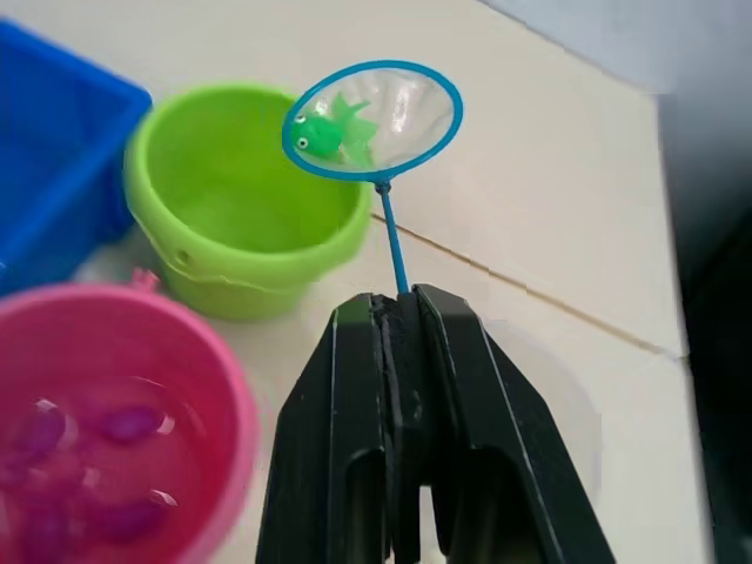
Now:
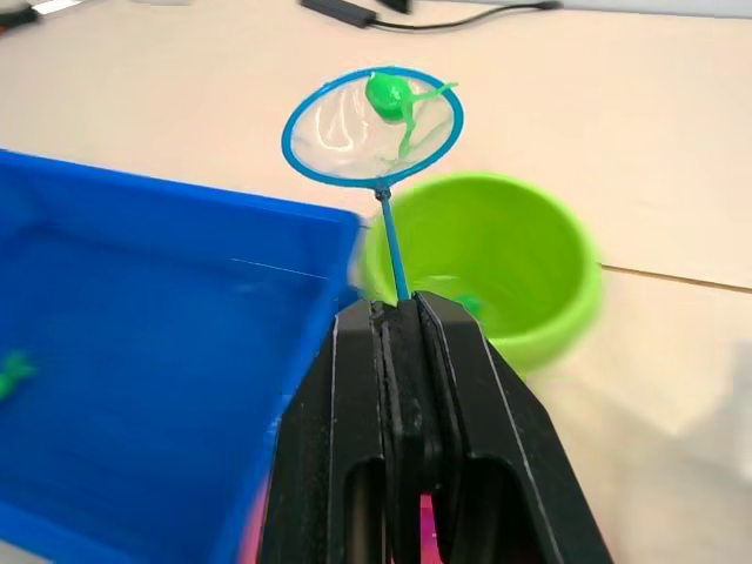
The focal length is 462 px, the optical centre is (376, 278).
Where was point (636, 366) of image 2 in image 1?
hidden
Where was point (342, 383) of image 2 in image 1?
on the gripper
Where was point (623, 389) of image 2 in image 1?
hidden
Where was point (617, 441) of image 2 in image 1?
hidden
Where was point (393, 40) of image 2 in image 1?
out of view
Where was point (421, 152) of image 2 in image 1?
moved
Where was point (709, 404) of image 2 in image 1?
hidden
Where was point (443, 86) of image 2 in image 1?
moved
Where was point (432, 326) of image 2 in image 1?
on the gripper
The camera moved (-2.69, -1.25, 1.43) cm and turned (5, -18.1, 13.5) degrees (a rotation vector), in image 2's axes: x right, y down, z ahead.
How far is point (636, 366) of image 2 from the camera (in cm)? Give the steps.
Same point in image 1: hidden, so can't triangulate
Depth by eye ≈ 25.6 cm
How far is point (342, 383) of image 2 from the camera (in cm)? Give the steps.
Same point in image 1: it moves with the camera, so can't triangulate
Depth by eye ≈ 6.3 cm
